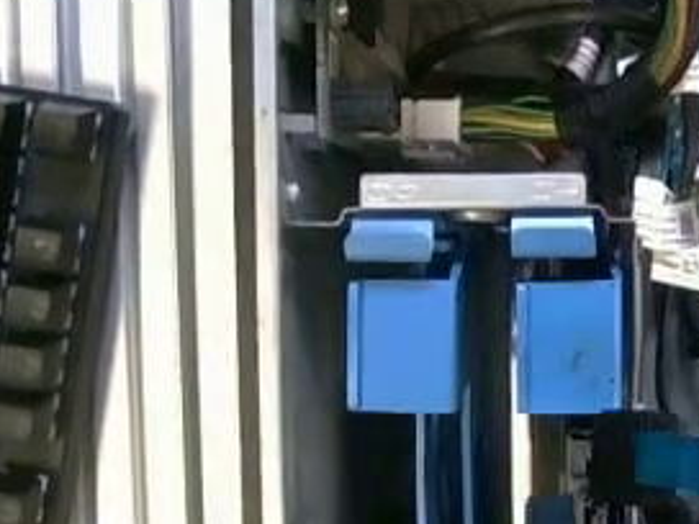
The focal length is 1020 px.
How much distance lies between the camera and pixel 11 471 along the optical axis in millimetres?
368

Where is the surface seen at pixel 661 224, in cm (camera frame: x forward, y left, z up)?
(26.5, -8.5, 1.0)

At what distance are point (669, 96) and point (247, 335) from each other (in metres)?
0.181

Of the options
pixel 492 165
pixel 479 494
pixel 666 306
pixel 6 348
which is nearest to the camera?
pixel 479 494

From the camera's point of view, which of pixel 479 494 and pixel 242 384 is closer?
pixel 479 494

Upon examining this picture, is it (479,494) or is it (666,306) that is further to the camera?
(666,306)

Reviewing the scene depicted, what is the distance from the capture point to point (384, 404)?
20.4 cm

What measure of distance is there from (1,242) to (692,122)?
22.9cm

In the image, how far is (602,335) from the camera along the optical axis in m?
0.195

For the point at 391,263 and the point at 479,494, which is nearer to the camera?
the point at 391,263

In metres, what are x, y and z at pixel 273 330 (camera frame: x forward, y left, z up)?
(0.192, 0.013, -0.012)

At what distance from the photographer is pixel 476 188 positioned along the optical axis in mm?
198

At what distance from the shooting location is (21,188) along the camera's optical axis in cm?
36.1

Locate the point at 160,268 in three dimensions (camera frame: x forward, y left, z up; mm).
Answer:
(381, 66, -2)

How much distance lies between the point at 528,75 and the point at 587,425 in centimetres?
16.3

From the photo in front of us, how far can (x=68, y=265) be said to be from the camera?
35.2 cm

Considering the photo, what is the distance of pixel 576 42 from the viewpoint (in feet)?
1.081

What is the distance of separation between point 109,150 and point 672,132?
190 millimetres

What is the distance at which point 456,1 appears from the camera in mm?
273

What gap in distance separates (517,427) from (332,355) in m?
0.046

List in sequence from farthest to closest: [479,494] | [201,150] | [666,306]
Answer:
[201,150]
[666,306]
[479,494]

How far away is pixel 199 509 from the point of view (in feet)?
1.281

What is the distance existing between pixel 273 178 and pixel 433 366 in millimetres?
48
